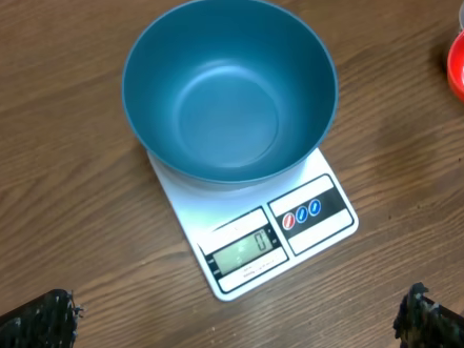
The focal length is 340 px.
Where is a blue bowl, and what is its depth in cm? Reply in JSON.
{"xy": [232, 82], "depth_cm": 33.6}
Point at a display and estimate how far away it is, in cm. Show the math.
Location: (253, 246)
Edge pixels: (217, 265), (268, 238)
Apparent size = √((268 - 217)² + (265 - 238)²) = 58 px
Physical size ≈ 5.3 cm
Depth = focal length × physical size / apparent size = 340 × 5.3 / 58 = 31.1 cm
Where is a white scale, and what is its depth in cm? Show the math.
Location: (257, 226)
Edge pixels: (183, 231), (326, 160)
Apparent size = √((326 - 183)² + (231 - 160)²) = 160 px
Physical size ≈ 15.3 cm
Depth = focal length × physical size / apparent size = 340 × 15.3 / 160 = 32.5 cm
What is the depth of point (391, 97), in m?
0.389
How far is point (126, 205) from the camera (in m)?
0.339
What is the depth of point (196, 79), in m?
0.332
